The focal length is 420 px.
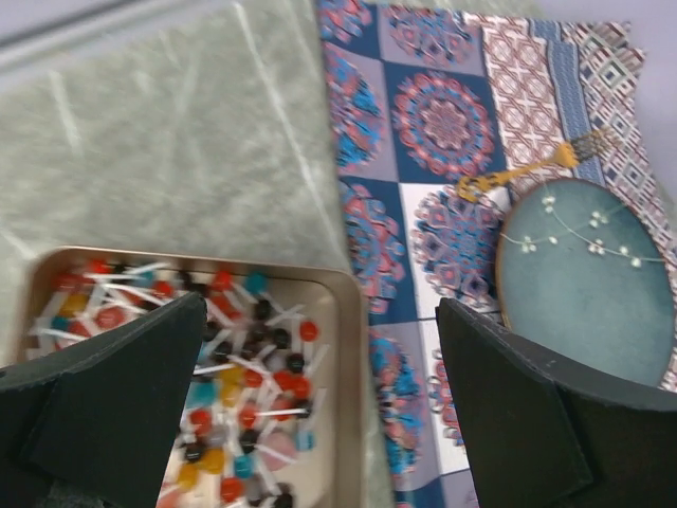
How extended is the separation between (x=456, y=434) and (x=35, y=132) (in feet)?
1.193

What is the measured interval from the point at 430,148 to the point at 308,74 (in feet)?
0.404

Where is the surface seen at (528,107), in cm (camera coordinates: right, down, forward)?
(19.8, -15.4, 42.5)

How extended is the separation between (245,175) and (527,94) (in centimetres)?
31.2

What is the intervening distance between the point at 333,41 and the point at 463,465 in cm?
36.2

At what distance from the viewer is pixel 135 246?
0.888ft

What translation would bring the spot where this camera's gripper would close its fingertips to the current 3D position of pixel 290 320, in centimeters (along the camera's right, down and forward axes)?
(-2.7, 2.7, 14.5)

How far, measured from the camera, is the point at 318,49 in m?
0.351

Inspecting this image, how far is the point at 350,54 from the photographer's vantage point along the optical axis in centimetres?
36.0

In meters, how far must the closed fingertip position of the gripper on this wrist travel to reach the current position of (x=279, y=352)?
0.147

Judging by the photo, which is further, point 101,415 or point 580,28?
point 580,28

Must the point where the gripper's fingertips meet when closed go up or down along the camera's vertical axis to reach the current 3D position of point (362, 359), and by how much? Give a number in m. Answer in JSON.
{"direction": "down", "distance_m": 0.050}

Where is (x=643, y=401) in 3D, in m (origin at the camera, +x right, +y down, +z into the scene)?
(0.046, 0.022, 0.062)

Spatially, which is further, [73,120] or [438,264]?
[438,264]

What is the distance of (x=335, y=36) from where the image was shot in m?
0.358

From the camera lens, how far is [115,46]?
294 millimetres

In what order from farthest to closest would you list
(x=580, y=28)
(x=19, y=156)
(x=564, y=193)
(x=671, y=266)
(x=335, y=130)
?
(x=580, y=28) > (x=671, y=266) > (x=564, y=193) > (x=335, y=130) > (x=19, y=156)

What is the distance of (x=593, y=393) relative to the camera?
0.225 ft

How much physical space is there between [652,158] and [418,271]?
0.363 metres

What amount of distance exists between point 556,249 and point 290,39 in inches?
11.93

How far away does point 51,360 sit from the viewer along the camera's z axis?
3.35 inches

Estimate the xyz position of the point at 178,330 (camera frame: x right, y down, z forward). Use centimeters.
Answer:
(-4.8, 2.2, 12.4)

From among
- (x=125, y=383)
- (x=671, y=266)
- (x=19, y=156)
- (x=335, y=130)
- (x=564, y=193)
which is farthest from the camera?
(x=671, y=266)

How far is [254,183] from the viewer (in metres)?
0.308

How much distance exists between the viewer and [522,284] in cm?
35.8

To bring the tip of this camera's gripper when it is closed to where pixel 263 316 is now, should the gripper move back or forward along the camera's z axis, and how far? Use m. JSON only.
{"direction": "forward", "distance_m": 0.132}

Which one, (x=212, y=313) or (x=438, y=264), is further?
(x=438, y=264)
